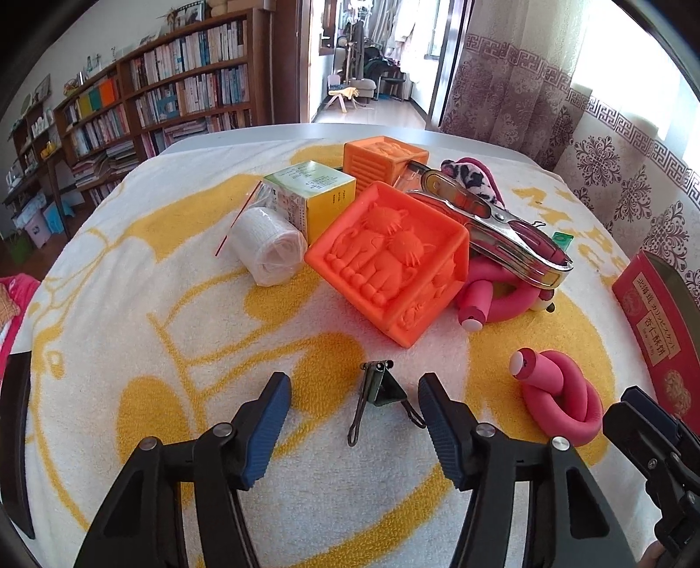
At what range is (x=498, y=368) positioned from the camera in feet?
0.442

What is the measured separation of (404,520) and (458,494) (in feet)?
0.089

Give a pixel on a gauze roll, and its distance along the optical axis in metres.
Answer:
[269,245], 0.136 metres

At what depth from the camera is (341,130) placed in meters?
0.380

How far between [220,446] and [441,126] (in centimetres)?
75.6

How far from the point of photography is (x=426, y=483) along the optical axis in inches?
3.82

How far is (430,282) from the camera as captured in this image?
0.321 ft

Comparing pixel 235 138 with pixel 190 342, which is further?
pixel 235 138

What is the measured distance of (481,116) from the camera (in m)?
0.448

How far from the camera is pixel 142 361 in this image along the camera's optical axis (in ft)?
0.389

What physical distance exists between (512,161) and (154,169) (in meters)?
0.590

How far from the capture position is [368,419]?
4.54 inches

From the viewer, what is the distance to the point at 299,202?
0.496 feet

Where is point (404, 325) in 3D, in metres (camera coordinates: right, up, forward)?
(0.022, -0.008, 0.115)

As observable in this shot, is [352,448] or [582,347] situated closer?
[352,448]

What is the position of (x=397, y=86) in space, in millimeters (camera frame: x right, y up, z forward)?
(676, 3471, 3123)

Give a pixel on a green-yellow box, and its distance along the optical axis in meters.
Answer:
[315, 192], 0.151 meters

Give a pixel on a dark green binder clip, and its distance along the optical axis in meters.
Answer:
(379, 396), 0.115 meters

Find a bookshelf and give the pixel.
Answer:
(153, 101)

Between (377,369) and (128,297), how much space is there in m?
0.180

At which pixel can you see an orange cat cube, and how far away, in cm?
(390,254), 10.5 cm

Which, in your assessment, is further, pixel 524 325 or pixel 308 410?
pixel 524 325

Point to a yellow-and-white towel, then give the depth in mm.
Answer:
[175, 332], 133 mm
